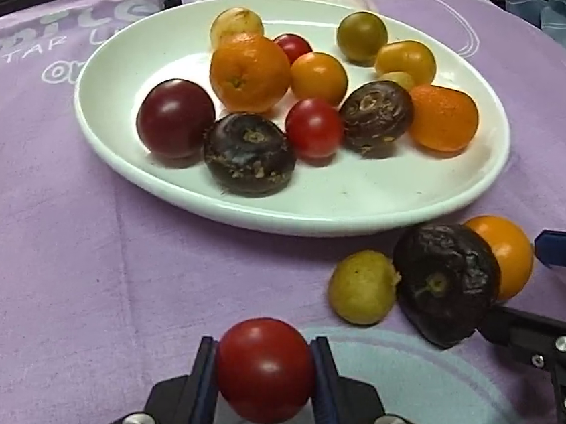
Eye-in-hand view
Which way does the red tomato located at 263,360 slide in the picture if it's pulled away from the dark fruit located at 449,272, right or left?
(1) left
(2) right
1
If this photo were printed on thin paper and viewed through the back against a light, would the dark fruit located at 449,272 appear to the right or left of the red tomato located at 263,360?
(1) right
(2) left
2
